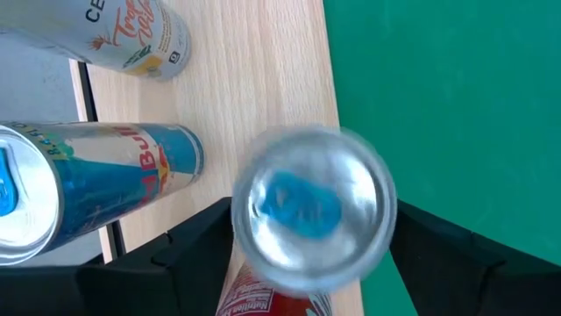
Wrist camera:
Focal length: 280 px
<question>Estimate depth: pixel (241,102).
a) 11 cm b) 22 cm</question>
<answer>b</answer>
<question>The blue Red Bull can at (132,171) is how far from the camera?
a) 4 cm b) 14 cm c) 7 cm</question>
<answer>b</answer>
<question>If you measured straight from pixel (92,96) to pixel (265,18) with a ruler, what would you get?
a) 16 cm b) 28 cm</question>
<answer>a</answer>
